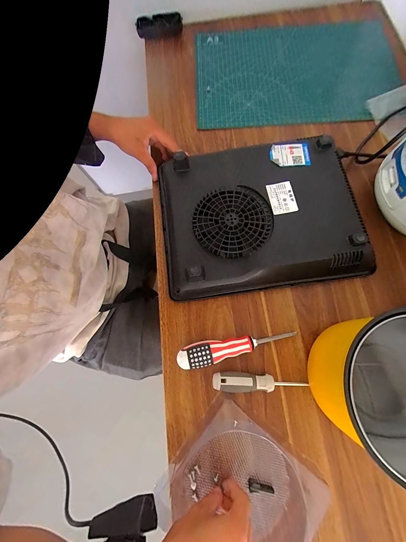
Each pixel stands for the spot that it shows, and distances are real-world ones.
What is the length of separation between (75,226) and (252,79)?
1.739 feet

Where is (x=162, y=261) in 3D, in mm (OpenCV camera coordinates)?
(-72, -16, 394)

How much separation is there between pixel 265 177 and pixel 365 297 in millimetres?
259

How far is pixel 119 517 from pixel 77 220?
0.37m

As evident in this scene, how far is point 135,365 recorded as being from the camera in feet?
1.65

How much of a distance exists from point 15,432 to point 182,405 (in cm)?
30.0

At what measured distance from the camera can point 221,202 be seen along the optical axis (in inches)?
14.26

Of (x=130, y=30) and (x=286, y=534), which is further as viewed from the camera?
(x=130, y=30)

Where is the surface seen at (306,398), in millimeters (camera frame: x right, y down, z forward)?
(153, 188, 329)

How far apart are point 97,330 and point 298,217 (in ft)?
1.51

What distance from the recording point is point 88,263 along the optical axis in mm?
376

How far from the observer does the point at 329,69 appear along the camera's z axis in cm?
50.6

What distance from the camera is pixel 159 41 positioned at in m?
0.59

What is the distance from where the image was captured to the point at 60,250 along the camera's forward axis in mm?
317

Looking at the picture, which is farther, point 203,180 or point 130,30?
point 130,30

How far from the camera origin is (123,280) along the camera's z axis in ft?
1.72

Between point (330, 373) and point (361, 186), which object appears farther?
point (361, 186)

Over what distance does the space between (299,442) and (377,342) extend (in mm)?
177

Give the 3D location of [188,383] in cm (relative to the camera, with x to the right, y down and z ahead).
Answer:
(-2.3, 17.2, 34.0)

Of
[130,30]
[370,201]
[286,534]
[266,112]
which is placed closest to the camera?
[286,534]

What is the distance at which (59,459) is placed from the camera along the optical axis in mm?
377

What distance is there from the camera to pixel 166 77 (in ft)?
1.81

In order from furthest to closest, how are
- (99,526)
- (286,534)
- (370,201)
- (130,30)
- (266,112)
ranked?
(130,30)
(266,112)
(370,201)
(286,534)
(99,526)
